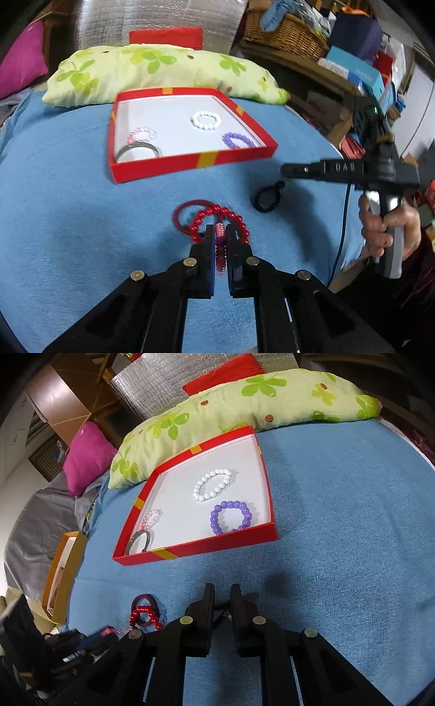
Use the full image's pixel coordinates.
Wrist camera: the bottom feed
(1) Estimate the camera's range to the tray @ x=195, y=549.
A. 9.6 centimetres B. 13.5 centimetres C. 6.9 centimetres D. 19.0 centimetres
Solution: D.
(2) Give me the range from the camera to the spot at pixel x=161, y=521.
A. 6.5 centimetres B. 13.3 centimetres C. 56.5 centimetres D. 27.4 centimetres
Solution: D.
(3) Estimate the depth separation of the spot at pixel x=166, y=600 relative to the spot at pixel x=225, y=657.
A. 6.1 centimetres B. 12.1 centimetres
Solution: A.
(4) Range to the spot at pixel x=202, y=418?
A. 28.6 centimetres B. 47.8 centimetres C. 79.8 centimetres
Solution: A.
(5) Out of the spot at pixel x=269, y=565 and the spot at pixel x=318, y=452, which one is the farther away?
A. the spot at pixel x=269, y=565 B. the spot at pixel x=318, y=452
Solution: B.
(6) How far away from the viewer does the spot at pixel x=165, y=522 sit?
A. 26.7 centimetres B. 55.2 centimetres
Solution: A.
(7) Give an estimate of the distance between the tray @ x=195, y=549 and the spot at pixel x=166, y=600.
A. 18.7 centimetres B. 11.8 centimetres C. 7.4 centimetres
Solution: C.
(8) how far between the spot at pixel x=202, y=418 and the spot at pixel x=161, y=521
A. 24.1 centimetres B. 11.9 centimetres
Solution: A.
